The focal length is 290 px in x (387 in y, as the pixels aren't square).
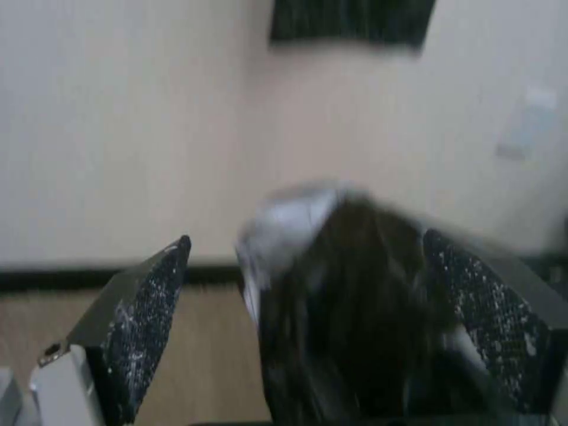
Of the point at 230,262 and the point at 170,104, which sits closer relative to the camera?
the point at 170,104

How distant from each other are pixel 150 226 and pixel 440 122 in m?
0.583

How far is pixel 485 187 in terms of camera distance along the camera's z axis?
2.251 feet

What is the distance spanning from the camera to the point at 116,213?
51.2 centimetres

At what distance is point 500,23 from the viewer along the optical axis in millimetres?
482

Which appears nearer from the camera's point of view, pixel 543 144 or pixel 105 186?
pixel 105 186

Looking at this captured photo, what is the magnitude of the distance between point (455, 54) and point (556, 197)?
21.74 inches

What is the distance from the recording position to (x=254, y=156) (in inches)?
20.40

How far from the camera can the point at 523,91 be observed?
56.8 centimetres

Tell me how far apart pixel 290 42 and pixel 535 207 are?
31.64 inches

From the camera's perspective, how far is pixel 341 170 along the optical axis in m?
0.577

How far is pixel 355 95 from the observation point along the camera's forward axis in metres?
0.503

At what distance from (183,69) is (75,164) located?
0.209 meters

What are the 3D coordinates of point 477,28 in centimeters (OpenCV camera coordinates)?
(32.9, -24.2, 48.2)

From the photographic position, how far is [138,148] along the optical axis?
1.512 ft

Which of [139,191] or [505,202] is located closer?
[139,191]

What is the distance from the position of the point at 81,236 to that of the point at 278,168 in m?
0.368

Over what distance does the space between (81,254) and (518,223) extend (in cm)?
107.5

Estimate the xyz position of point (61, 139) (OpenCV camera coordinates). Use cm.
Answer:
(-33.1, -8.7, 42.4)

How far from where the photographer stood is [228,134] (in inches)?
19.09

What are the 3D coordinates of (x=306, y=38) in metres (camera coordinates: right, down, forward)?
(0.031, -0.186, 0.395)
